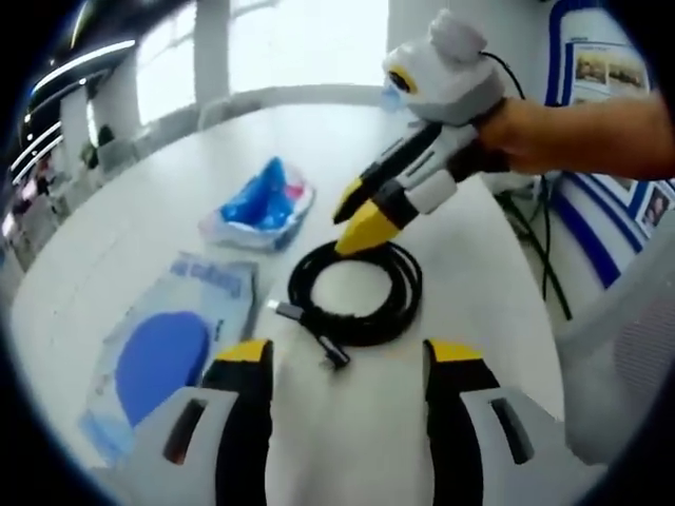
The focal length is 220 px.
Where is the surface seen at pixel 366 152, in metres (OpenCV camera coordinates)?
(0.042, -0.207, 0.454)

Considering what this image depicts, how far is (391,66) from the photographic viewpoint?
11.5 centimetres

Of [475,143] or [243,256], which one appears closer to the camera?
[475,143]

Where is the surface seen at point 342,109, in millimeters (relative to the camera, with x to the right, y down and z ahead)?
(-28, -824, 1147)

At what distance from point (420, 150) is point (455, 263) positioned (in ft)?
0.37

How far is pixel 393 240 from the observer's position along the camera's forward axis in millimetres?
227

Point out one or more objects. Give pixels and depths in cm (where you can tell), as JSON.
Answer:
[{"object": "crumpled blue plastic bag", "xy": [264, 206], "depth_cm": 24.0}, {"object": "blue disc", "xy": [164, 353]}, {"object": "white table", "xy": [316, 137], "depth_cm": 54.9}, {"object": "coiled black cable", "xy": [359, 290]}]

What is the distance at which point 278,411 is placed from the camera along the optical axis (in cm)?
10.3

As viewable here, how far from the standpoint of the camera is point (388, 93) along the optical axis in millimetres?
1105

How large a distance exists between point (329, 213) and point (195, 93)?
323.5cm

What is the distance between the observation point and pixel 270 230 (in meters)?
0.21

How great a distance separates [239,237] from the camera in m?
0.19

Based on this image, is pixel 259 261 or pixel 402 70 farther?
pixel 259 261

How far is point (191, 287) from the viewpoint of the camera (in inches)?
6.01

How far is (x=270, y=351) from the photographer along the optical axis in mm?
103

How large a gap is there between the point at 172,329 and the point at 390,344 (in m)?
0.16

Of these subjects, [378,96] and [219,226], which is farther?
[378,96]

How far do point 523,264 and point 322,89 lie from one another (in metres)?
2.35
